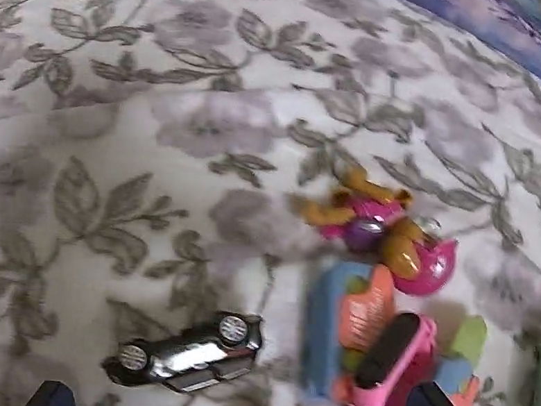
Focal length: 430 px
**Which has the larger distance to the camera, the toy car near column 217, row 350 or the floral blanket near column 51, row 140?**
The floral blanket

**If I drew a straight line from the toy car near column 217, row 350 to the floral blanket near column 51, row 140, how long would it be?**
7 in

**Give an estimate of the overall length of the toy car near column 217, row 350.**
3 in

